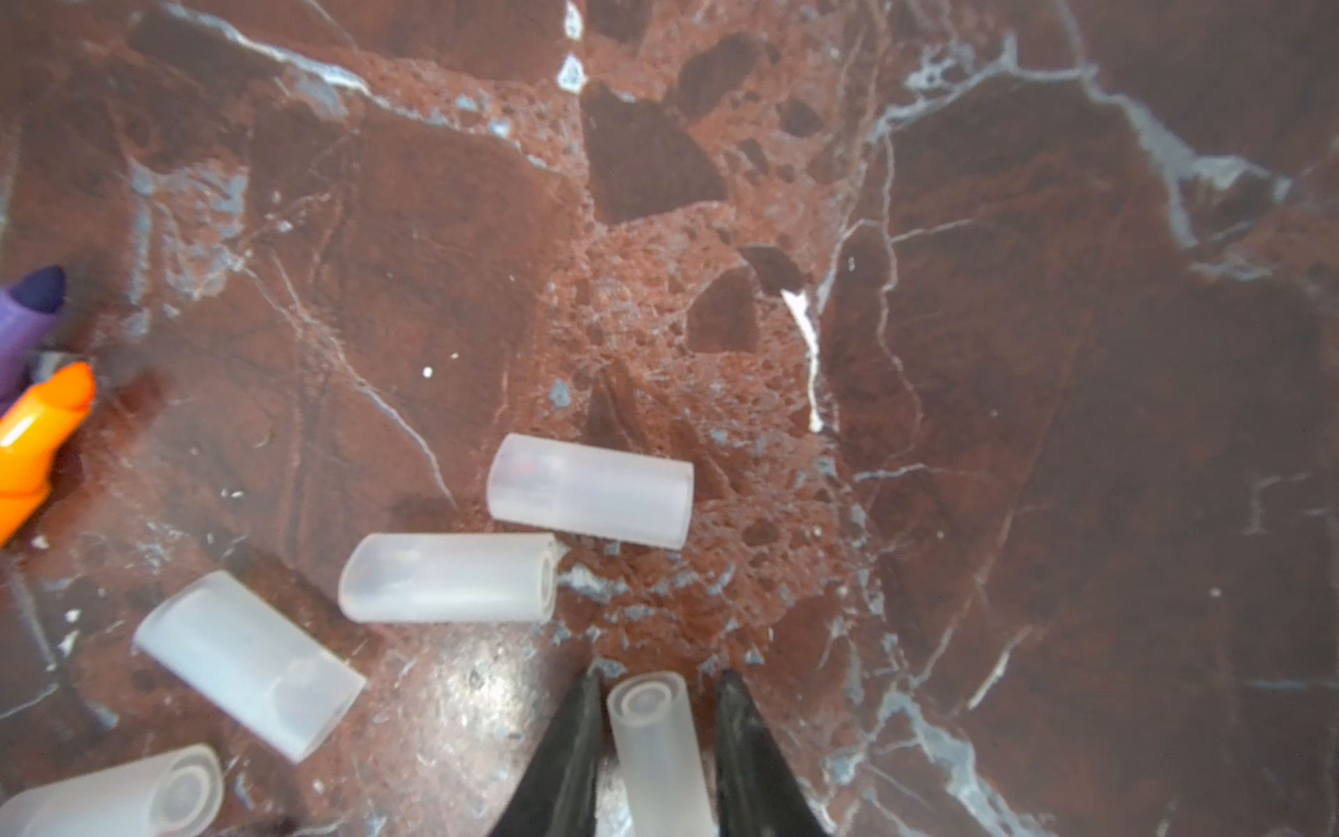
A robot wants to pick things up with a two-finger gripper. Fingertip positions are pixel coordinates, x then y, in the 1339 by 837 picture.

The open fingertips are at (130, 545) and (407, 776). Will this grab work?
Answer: Yes

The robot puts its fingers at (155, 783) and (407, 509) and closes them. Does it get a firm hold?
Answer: No

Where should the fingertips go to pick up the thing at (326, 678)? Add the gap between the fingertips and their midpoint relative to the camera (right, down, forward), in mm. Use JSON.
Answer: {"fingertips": [[160, 535], [392, 766]], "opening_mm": 63, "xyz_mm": [-75, 43, 94]}

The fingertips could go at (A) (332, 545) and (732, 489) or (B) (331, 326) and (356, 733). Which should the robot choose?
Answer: A

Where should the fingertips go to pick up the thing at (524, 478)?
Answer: [[530, 368], [535, 664]]

